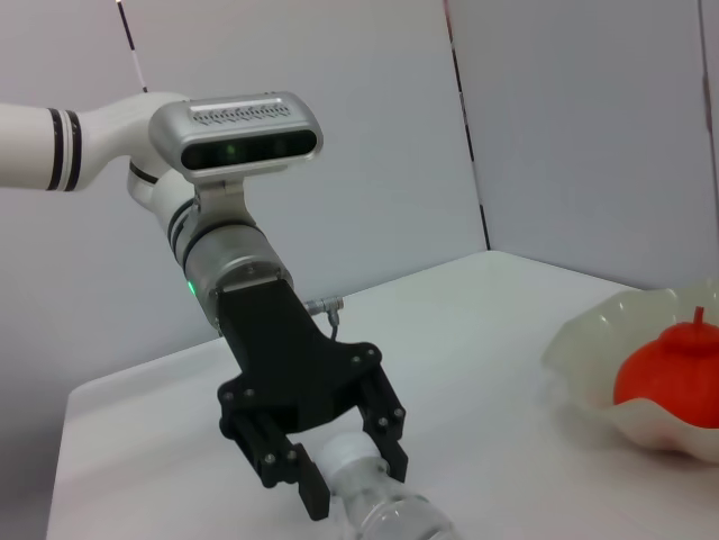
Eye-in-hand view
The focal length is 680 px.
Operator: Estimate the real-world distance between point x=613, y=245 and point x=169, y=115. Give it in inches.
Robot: As the crow flies, point x=613, y=245 to point x=169, y=115 is 21.2 inches.
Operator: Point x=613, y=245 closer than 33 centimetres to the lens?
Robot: no
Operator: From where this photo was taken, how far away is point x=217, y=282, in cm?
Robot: Along the camera's viewing axis, point x=217, y=282 is 42.7 centimetres out.
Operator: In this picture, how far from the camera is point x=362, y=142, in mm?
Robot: The z-distance from the camera to point x=362, y=142 is 923 millimetres.
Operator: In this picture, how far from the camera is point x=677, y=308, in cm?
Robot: Along the camera's viewing axis, point x=677, y=308 is 54.2 centimetres out.
